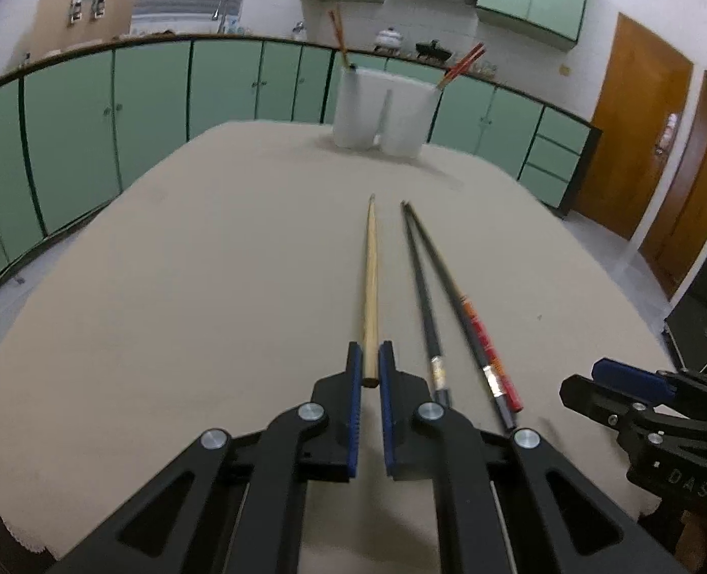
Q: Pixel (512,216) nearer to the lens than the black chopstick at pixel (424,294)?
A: no
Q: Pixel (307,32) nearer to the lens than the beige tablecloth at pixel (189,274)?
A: no
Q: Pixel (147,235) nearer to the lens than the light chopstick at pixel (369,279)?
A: no
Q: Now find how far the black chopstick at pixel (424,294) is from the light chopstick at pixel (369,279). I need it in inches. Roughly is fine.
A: 2 in
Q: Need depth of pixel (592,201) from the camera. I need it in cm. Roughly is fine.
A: 215 cm
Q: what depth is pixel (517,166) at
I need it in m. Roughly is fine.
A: 1.92 m
